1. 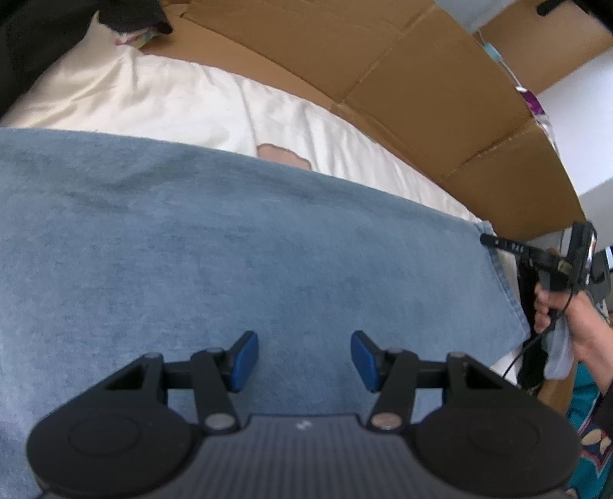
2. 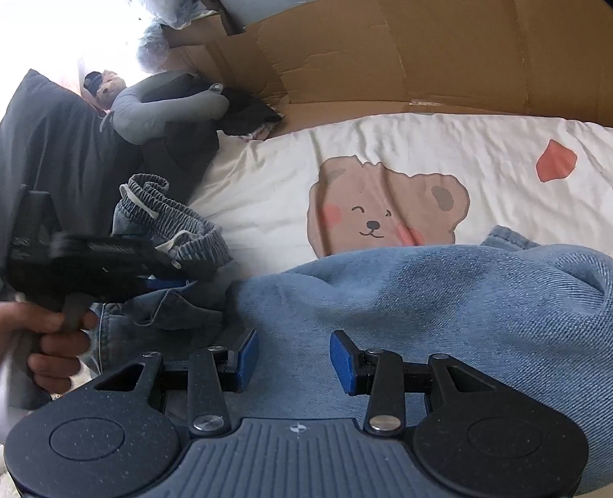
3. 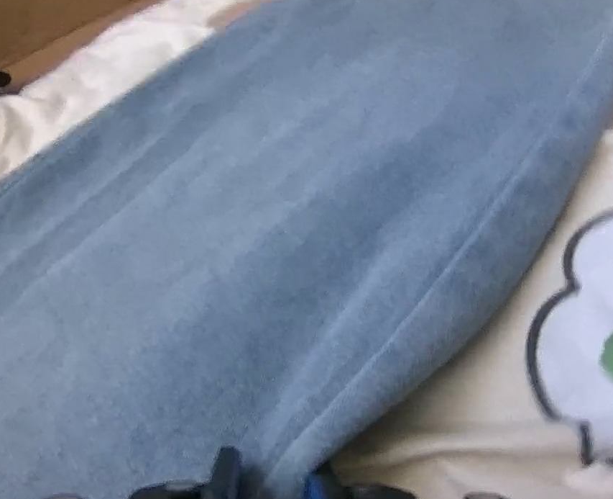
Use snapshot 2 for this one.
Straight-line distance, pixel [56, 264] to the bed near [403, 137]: 0.421 m.
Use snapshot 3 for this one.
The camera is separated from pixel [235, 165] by 0.237 m.
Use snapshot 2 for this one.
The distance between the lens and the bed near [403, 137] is 0.389 m.
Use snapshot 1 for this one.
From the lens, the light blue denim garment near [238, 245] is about 0.187 m away.
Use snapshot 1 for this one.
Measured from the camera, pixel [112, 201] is 0.145 m away.
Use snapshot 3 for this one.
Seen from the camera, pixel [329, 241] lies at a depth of 0.193 m.
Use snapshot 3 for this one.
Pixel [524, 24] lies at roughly 0.268 m from the camera.
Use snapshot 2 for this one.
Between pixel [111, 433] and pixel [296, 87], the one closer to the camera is pixel [111, 433].
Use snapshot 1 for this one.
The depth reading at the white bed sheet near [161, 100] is 0.197 m.
